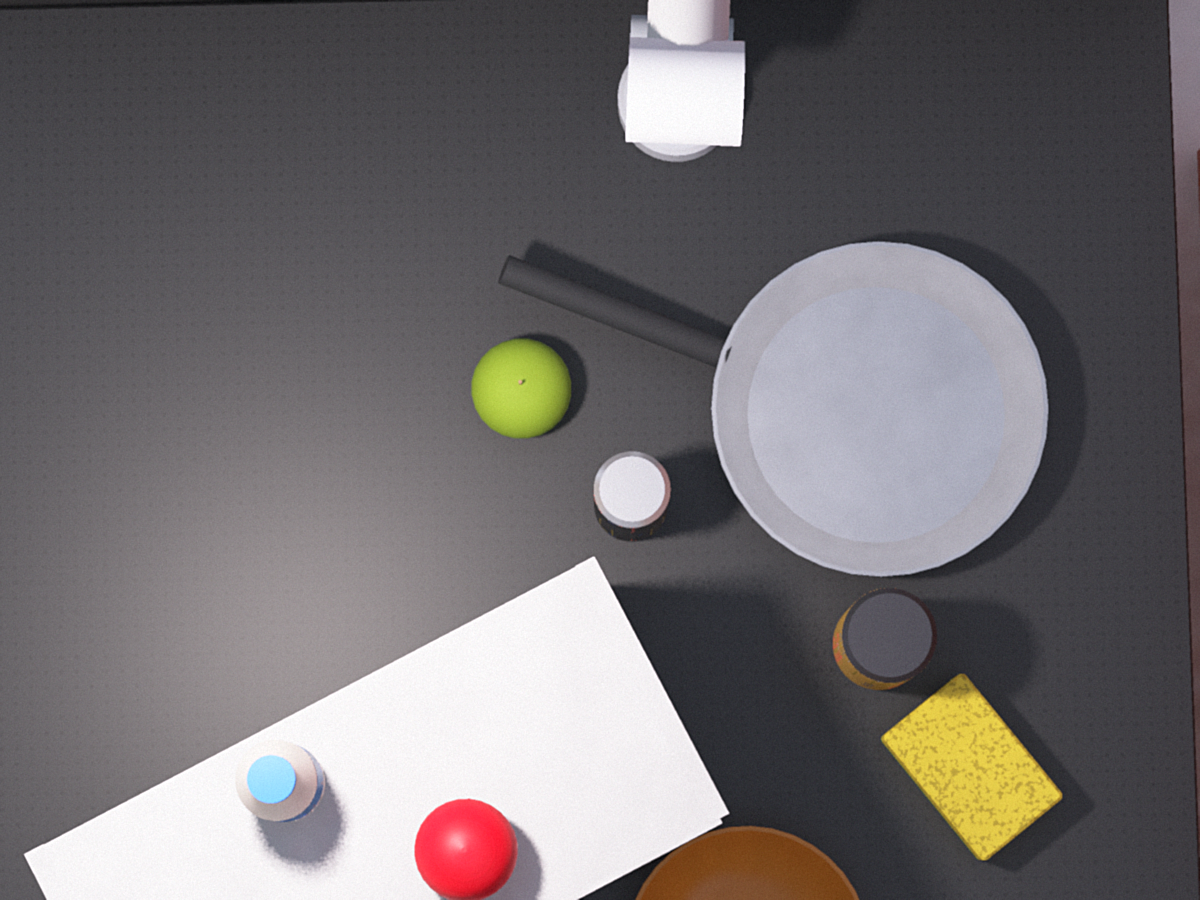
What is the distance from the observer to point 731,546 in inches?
118.94

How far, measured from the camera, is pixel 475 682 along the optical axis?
2.730 metres

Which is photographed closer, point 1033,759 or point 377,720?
point 377,720

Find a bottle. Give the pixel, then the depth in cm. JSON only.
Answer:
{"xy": [279, 781], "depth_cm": 260.0}

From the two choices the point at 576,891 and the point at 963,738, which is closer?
the point at 576,891

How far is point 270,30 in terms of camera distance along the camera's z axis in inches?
120.41

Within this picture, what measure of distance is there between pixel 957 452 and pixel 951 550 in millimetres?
82

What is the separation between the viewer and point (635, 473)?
2892 millimetres

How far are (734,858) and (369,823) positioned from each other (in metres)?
0.362

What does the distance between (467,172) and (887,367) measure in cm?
33.7

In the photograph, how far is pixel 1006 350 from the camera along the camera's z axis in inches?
118.63

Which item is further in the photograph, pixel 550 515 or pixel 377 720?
pixel 550 515

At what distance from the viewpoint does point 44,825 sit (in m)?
3.002

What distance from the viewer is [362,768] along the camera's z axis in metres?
2.724

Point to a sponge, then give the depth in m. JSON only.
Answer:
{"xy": [971, 767], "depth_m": 2.967}

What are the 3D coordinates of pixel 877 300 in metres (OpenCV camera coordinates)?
(0.201, -0.108, 3.035)

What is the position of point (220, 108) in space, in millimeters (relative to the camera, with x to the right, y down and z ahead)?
(-277, -249, 3053)

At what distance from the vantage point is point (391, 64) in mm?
3056

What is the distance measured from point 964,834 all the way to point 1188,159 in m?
1.091
